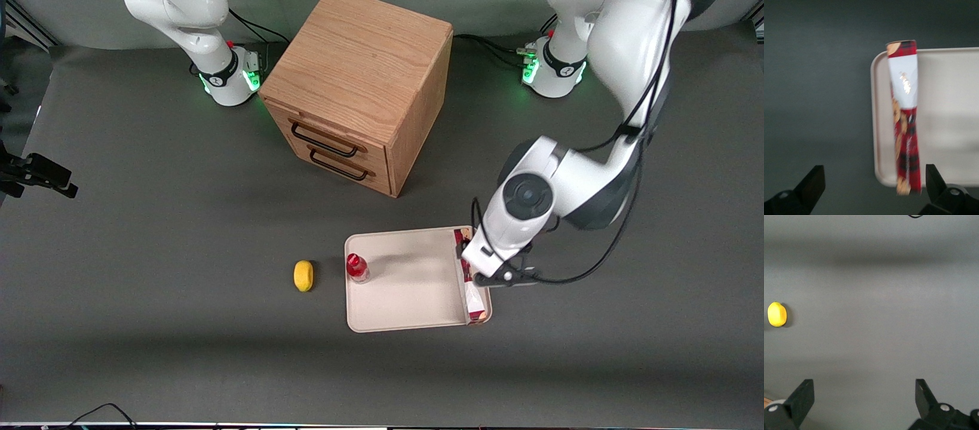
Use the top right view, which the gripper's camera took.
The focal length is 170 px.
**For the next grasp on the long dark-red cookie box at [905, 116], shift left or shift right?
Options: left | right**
right

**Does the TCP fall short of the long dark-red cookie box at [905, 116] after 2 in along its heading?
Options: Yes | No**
Yes

